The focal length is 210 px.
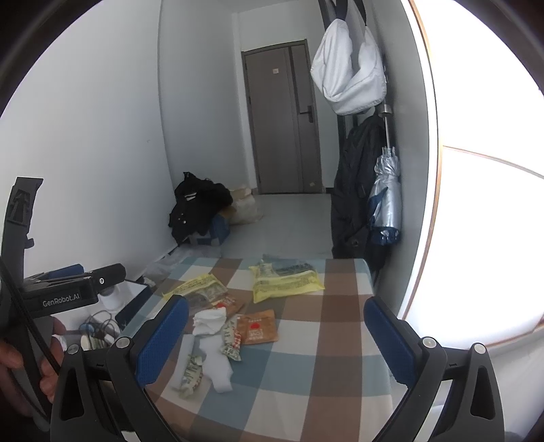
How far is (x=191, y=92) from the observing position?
1380 mm

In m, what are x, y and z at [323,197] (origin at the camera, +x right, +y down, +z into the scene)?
(0.547, -0.460, 2.393)

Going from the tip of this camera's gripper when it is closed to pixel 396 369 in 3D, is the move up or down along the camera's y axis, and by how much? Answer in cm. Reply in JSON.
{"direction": "down", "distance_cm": 1.9}

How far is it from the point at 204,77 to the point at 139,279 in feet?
6.055

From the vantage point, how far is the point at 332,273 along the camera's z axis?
40.9cm

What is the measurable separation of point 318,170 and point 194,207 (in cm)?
170.1

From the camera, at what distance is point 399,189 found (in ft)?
1.357

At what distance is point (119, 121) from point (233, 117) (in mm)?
1556

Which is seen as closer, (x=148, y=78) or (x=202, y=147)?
(x=148, y=78)

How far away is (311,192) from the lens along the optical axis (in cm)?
261.0

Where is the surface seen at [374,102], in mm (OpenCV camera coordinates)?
(227, -310, 376)

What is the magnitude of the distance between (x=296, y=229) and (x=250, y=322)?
1362 millimetres

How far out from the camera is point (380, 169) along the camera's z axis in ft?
1.395

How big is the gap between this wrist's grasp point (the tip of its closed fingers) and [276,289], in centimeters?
25.4

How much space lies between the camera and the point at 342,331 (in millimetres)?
281

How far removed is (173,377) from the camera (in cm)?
22.3

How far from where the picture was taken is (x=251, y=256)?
1347mm

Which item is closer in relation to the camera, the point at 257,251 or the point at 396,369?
the point at 396,369

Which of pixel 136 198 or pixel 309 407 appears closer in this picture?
pixel 309 407

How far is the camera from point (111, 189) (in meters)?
0.871

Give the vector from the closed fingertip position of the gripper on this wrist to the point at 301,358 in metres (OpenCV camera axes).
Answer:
(0.032, 0.131, 0.122)

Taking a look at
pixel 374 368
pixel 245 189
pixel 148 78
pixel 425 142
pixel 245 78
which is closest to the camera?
pixel 374 368

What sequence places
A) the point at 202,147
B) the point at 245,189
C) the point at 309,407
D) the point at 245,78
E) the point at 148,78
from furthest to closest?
the point at 245,78, the point at 245,189, the point at 202,147, the point at 148,78, the point at 309,407

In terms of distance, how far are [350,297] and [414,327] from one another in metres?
0.246

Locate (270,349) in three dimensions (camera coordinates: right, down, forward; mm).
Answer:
(-10, 163, 271)

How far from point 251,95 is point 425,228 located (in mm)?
2676

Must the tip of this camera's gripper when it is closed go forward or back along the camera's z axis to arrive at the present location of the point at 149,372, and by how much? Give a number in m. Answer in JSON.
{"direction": "back", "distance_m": 0.071}
